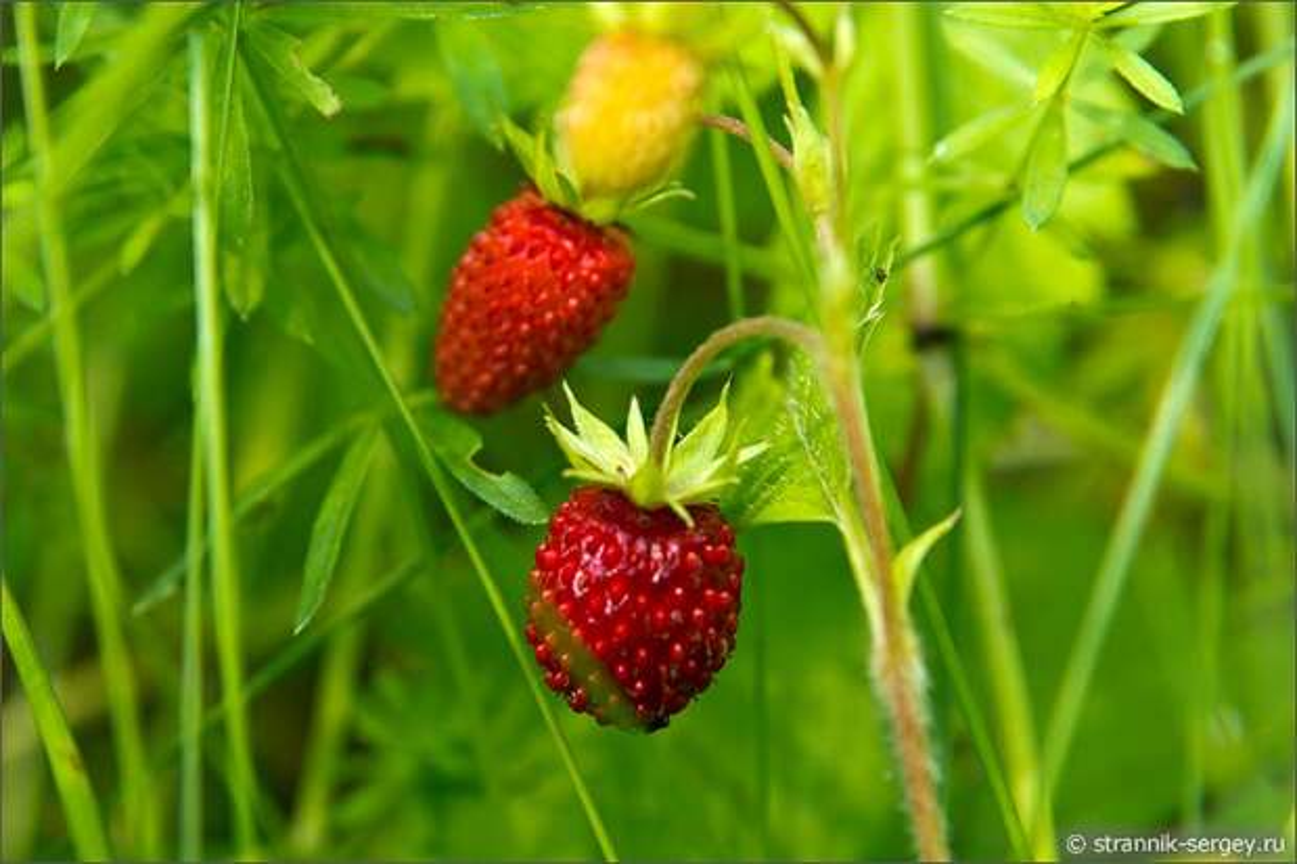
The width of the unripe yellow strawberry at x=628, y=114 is 0.4 inches.
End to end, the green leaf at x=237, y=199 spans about 0.8 inches.
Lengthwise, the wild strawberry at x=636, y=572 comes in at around 0.9 inches.
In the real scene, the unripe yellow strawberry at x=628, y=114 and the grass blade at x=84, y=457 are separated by 1.9 inches, point to point.
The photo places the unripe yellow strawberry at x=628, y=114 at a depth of 8.1 inches.
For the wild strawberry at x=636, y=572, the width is 0.6 inches.
